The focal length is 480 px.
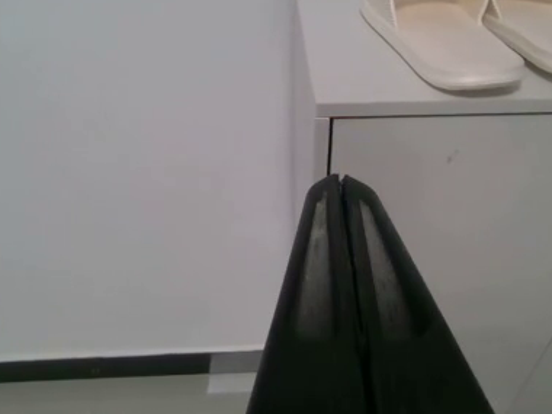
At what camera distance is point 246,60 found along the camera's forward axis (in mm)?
534

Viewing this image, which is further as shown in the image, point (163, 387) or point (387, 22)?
point (163, 387)

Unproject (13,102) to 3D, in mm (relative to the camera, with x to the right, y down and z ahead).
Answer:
(-299, -120, 554)

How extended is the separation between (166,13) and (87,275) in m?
0.41

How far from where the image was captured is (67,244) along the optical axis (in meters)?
0.68

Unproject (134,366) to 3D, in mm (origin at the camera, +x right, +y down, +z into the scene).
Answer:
(-253, 286, 856)

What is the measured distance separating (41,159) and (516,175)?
536 mm

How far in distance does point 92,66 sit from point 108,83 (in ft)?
0.08

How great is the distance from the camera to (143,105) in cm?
56.5

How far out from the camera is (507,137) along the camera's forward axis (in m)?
0.31

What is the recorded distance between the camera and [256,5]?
19.84 inches

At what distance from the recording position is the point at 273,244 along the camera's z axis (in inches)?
27.27

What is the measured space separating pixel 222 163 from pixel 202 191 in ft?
0.17

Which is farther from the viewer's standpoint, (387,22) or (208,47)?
(208,47)

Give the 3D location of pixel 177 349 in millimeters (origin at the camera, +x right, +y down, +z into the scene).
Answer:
(-173, 252, 844)

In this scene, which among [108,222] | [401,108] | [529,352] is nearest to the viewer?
[401,108]

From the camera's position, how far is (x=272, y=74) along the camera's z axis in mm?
540

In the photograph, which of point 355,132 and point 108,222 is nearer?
point 355,132

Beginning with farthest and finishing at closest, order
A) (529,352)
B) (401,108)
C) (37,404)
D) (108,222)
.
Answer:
(37,404) > (108,222) > (529,352) > (401,108)

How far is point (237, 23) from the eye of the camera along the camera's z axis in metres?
0.52

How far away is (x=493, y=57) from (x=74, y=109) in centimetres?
46.1

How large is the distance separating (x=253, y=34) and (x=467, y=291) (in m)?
0.34

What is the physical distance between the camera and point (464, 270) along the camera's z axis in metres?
0.39
